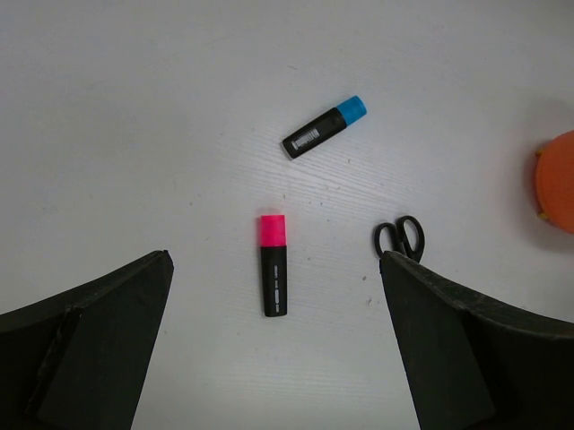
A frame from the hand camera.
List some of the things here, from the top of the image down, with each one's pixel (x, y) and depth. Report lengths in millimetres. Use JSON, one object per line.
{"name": "blue highlighter", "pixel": [338, 118], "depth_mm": 387}
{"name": "orange round container", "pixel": [554, 171], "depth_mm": 438}
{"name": "pink highlighter", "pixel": [273, 234], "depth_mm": 357}
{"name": "black scissors", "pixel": [400, 243], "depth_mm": 407}

